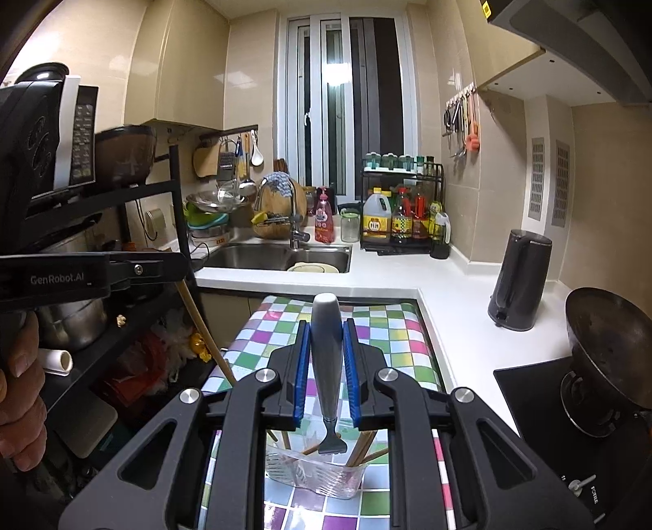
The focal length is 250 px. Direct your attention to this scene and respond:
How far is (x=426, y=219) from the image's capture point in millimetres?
1107

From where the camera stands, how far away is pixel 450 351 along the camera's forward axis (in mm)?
475

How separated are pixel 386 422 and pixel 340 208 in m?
1.304

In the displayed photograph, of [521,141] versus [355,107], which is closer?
[521,141]

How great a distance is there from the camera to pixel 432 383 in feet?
1.484

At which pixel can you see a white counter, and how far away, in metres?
[456,310], 0.632 metres

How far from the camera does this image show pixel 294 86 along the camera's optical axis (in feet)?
3.866

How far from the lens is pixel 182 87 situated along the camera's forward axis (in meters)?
0.764

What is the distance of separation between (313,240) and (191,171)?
0.862m

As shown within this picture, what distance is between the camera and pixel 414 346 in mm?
566

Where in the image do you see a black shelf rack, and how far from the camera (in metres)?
(122, 228), 0.791 metres

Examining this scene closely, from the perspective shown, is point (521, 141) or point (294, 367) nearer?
point (294, 367)

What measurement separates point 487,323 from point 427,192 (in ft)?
2.504

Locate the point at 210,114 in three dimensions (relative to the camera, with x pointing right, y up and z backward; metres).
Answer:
(-0.610, 0.812, -1.047)

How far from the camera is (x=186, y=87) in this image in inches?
31.18

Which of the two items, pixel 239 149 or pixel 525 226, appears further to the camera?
pixel 239 149

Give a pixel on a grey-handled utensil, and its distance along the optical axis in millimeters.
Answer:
[326, 367], 125 millimeters

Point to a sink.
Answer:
(277, 256)

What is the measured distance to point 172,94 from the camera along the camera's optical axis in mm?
718

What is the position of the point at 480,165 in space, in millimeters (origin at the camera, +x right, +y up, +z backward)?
(533, 349, -686)

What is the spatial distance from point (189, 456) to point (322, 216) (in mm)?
1218

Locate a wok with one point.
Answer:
(607, 342)

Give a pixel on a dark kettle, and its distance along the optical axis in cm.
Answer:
(520,281), 46.8 cm
